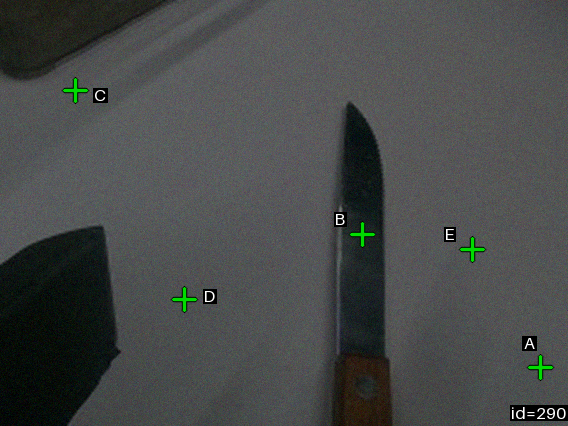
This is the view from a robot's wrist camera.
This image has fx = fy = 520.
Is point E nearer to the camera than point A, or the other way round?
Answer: Point A.
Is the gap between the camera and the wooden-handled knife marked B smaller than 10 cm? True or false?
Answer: False.
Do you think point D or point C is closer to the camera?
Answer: Point D.
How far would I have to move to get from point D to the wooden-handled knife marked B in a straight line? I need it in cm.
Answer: 5.7 cm.
